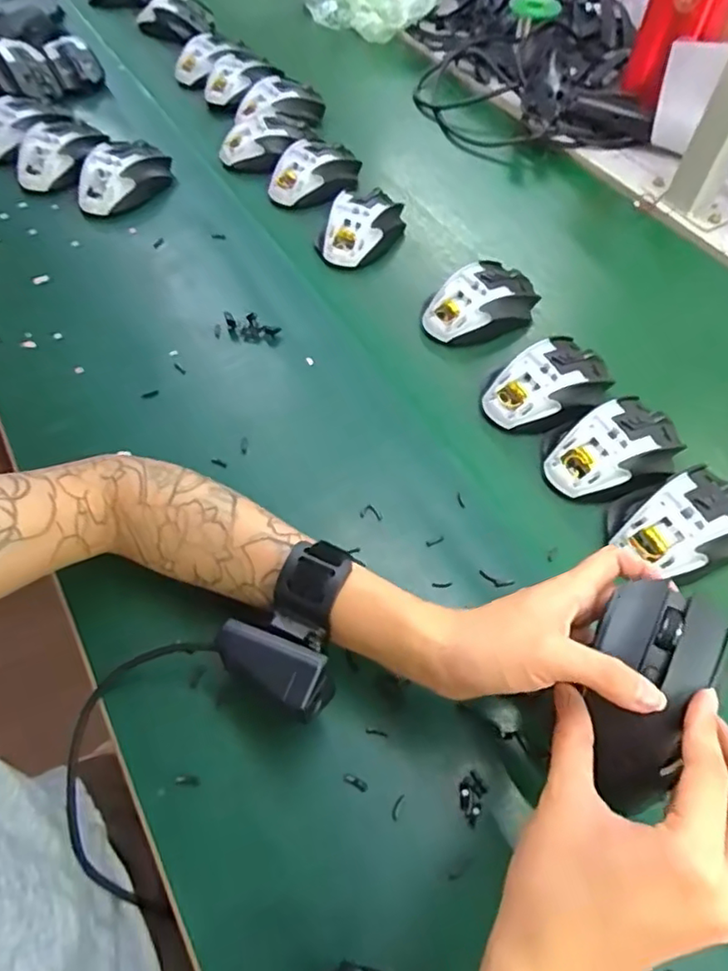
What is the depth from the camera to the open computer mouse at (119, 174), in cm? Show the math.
Edges: (78, 178), (173, 178)
Actual size parallel to the image plane ≈ 10.3 cm
Apparent size = 173 − 78 = 95 px
Focal length ≈ 600 px
Distance from the camera = focal length × actual size ÷ apparent size = 600 × 10.3 ÷ 95 = 65.1 cm
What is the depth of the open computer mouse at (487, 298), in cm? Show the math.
Edges: (421, 326), (531, 283)
Actual size parallel to the image plane ≈ 11.1 cm
Apparent size = √((531 − 421)² + (326 − 283)²) = 118 px
Distance from the camera = focal length × actual size ÷ apparent size = 600 × 11.1 ÷ 118 = 56.4 cm
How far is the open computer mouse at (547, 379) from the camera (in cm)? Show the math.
Edges: (488, 420), (597, 354)
Actual size parallel to the image plane ≈ 10.7 cm
Apparent size = √((597 − 488)² + (420 − 354)²) = 127 px
Distance from the camera = focal length × actual size ÷ apparent size = 600 × 10.7 ÷ 127 = 50.6 cm
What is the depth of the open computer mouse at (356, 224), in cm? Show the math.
Edges: (322, 230), (404, 230)
Actual size parallel to the image plane ≈ 8.6 cm
Apparent size = 404 − 322 = 82 px
Distance from the camera = focal length × actual size ÷ apparent size = 600 × 8.6 ÷ 82 = 62.9 cm
